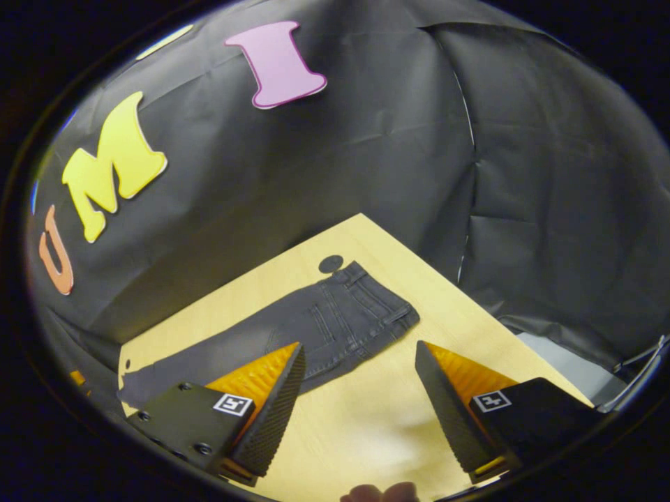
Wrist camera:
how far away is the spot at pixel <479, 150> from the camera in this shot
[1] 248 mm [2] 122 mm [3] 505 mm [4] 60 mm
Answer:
3
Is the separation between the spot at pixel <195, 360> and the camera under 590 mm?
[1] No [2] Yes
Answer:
2
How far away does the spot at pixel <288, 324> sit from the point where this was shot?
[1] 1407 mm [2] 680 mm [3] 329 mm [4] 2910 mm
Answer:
3
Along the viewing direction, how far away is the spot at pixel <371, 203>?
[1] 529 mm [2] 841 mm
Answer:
1
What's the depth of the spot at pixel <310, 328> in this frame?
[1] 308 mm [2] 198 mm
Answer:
1
